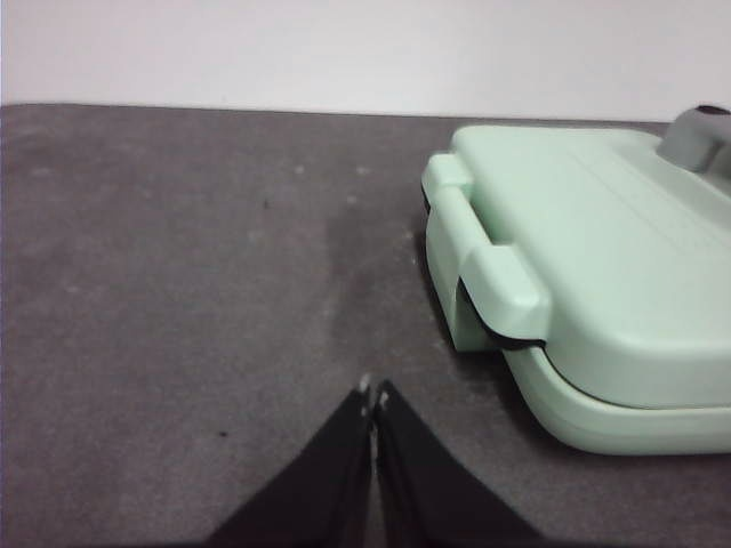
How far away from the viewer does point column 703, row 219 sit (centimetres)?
The depth is 27.2 cm.

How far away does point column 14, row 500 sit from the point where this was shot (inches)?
Estimated at 8.5 in.

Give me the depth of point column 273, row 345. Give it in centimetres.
About 30.3 cm from the camera.

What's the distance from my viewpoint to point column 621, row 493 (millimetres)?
Its depth is about 234 mm.

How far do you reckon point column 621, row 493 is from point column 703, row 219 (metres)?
Best guess: 0.146 m.

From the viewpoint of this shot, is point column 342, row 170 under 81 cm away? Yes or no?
yes

